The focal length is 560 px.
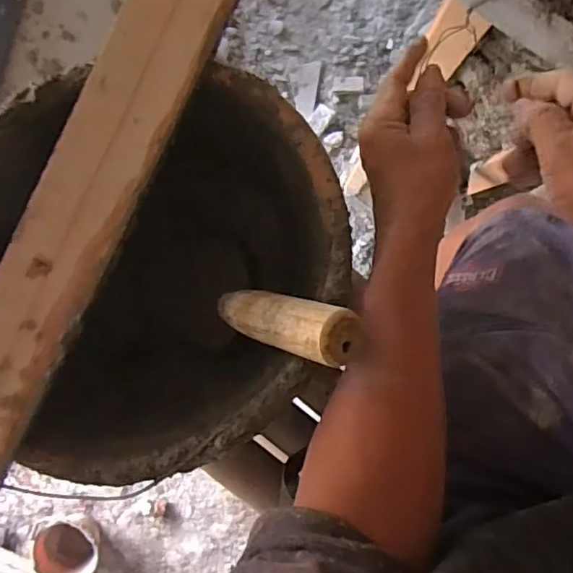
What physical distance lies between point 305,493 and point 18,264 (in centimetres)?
22.4

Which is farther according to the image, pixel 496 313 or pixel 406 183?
pixel 496 313

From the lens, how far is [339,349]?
307mm

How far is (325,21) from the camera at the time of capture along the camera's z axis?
220.3cm

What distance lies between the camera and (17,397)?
0.35m

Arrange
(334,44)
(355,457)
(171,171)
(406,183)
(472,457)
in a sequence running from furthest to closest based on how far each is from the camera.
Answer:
(334,44) > (171,171) > (472,457) > (406,183) > (355,457)

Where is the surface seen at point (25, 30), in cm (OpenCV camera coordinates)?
(-22.3, -21.8, 47.5)

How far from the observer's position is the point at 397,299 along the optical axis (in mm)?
346

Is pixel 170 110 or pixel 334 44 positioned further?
pixel 334 44

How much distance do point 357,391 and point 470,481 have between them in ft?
0.56

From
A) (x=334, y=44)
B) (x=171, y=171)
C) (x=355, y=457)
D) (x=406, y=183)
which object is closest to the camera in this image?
(x=355, y=457)

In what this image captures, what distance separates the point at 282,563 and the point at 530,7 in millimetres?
348

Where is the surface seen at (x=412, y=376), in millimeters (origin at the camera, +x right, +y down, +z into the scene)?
(74, 54, 334)

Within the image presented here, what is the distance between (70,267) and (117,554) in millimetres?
2331

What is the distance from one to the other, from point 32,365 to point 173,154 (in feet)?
0.76

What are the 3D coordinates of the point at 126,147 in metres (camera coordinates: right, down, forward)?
(-0.099, -0.085, 0.341)

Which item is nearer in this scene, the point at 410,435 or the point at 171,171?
the point at 410,435

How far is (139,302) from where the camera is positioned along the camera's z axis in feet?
1.62

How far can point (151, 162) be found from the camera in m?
0.34

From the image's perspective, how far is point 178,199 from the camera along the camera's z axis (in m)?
0.51

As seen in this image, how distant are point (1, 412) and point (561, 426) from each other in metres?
0.41

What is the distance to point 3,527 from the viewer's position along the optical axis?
2.27 meters

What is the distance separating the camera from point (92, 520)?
2270 mm
